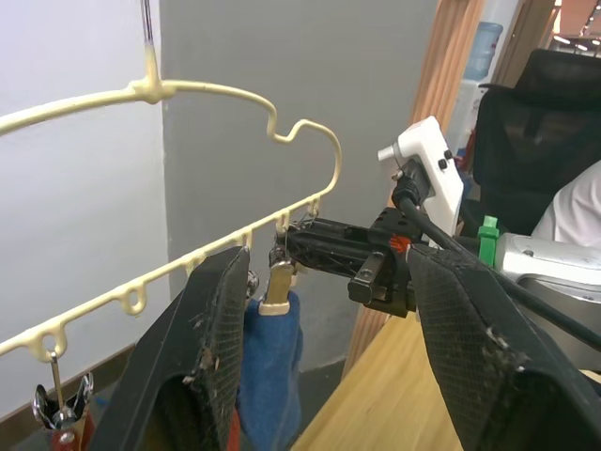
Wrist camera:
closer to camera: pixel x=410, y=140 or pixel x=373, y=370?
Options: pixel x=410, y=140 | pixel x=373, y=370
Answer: pixel x=410, y=140
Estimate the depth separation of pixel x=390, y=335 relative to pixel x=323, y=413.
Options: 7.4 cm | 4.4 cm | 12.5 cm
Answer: 12.5 cm
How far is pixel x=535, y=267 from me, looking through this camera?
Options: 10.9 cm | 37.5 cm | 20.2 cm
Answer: 20.2 cm
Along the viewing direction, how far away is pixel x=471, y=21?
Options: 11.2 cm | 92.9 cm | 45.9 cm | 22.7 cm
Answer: 45.9 cm
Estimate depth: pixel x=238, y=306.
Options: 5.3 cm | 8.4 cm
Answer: 8.4 cm
